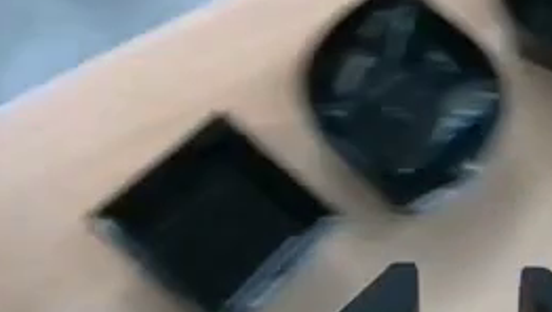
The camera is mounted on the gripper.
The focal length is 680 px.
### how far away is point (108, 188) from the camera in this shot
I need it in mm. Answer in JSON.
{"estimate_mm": 276}

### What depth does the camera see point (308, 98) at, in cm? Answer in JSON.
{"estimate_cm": 28}

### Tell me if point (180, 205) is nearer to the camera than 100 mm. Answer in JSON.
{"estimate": false}

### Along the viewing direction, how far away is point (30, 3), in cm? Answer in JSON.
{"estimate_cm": 153}

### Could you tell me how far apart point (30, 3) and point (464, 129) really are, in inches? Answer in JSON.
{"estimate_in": 55}

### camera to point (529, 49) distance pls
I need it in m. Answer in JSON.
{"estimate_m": 0.31}

